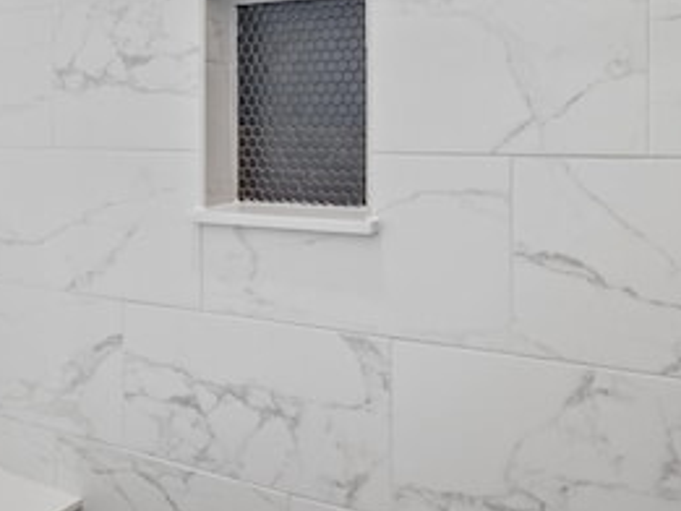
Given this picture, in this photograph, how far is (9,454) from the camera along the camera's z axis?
180cm

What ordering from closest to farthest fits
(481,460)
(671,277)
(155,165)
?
1. (671,277)
2. (481,460)
3. (155,165)

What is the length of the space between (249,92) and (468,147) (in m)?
0.51

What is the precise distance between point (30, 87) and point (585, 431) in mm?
1305

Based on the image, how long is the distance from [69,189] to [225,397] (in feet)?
1.82

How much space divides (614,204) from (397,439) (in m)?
0.52

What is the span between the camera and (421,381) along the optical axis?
1.25 m

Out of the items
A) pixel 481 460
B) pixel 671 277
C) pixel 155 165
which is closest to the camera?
pixel 671 277

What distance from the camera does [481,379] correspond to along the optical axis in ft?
3.91

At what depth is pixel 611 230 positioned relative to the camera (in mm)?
1056

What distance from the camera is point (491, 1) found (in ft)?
3.58

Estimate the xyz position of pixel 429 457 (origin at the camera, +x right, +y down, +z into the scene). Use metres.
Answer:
(0.14, 0.31, 1.26)

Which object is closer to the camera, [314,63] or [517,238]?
[517,238]

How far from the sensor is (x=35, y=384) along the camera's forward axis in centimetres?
174

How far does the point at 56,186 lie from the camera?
1631 mm

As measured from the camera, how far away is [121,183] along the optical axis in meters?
1.53

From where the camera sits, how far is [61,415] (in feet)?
5.60

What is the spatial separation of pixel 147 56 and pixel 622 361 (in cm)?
102

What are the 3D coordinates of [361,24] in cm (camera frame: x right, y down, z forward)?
(4, -42, 130)

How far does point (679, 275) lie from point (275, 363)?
2.33 feet

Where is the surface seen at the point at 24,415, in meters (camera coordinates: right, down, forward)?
(-0.69, 0.34, 1.76)

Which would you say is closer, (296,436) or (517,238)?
(517,238)
